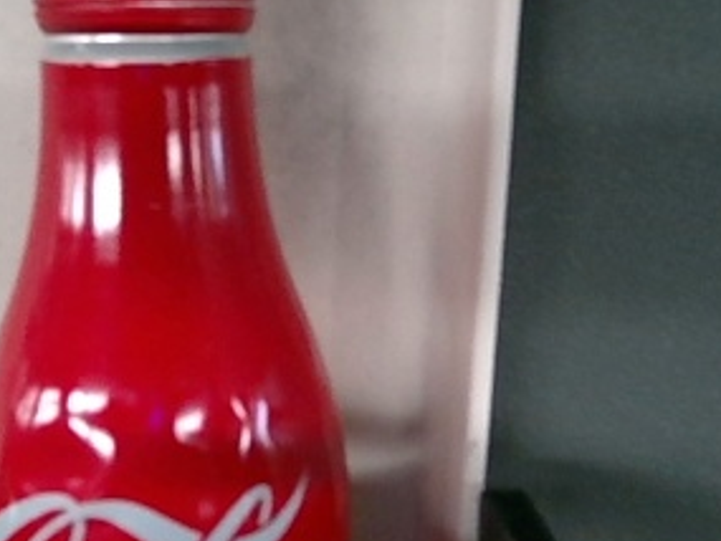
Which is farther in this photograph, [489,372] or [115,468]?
[489,372]

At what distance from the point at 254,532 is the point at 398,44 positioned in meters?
0.079

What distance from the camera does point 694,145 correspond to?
0.163 metres

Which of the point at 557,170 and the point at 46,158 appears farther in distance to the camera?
the point at 557,170

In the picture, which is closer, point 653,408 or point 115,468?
point 115,468

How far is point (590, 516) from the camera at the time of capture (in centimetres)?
17.7

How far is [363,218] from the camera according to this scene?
163mm

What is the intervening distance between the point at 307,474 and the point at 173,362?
2.3 cm

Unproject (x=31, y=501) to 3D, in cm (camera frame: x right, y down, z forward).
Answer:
(-4.1, 2.9, 11.9)

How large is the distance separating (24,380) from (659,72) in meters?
0.108

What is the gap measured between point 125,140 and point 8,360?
0.110 feet

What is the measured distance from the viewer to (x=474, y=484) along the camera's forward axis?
0.553 feet

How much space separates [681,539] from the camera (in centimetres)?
17.8

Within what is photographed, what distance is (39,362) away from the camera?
121mm

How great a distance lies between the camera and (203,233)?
0.401ft

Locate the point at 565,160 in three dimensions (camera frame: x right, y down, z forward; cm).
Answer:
(3.3, -1.8, 16.3)

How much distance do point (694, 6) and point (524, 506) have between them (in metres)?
0.082

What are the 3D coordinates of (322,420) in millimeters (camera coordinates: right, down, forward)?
(-5, 20, 133)

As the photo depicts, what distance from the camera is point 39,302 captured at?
0.123 meters

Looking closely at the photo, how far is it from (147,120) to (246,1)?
0.021 m

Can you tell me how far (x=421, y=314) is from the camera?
167 millimetres
